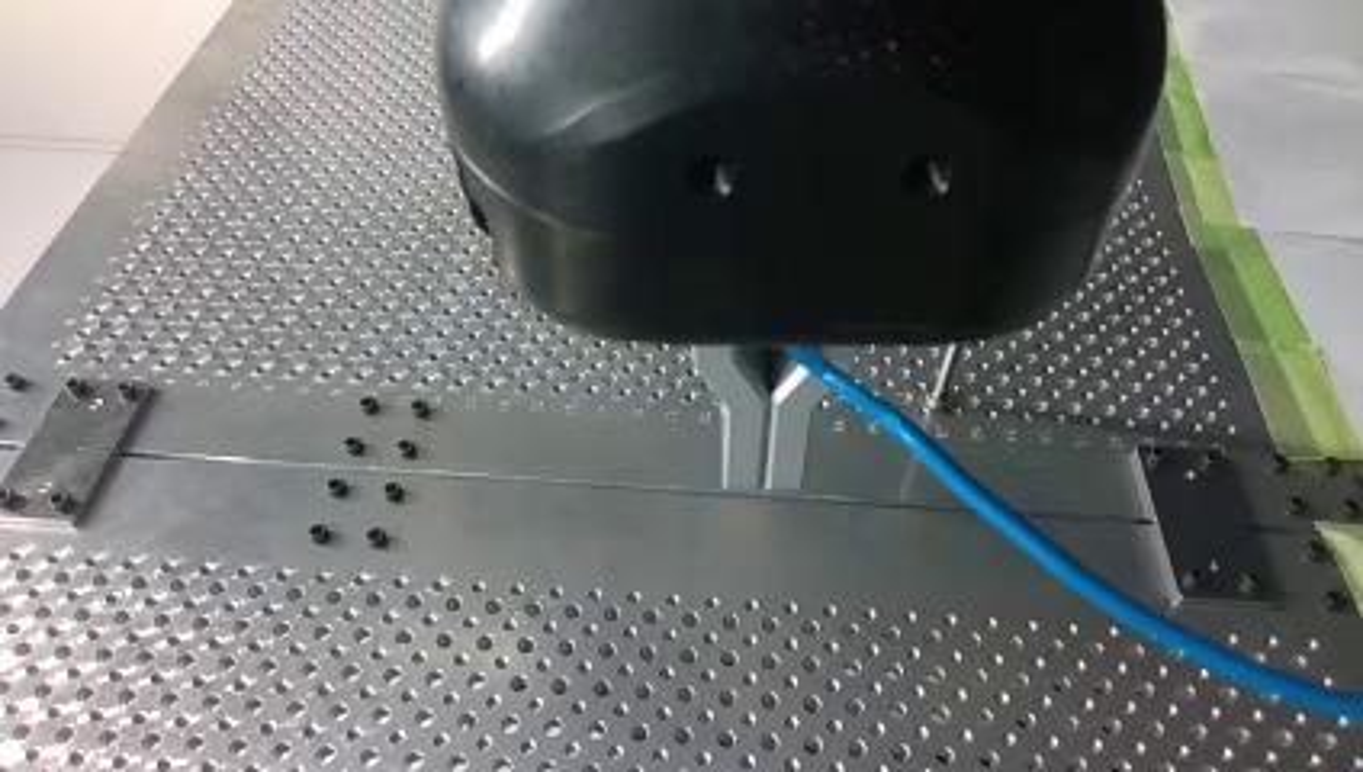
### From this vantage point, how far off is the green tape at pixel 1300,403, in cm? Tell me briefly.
59.4 cm or so.

